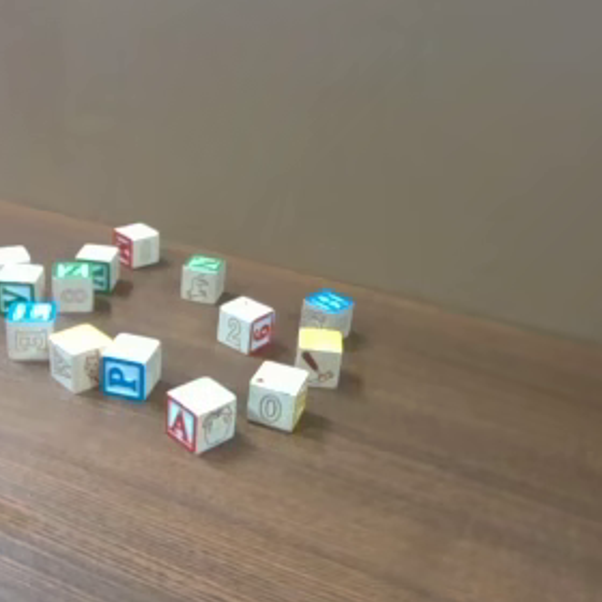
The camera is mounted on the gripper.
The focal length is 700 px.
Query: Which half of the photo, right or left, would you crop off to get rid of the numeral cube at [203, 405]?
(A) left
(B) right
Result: (A)
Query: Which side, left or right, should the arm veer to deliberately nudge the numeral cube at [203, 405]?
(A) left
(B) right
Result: (A)
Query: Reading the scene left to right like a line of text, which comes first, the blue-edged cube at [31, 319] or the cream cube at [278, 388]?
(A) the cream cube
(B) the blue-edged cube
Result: (B)
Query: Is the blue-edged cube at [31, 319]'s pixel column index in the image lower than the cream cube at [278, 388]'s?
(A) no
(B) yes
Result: (B)
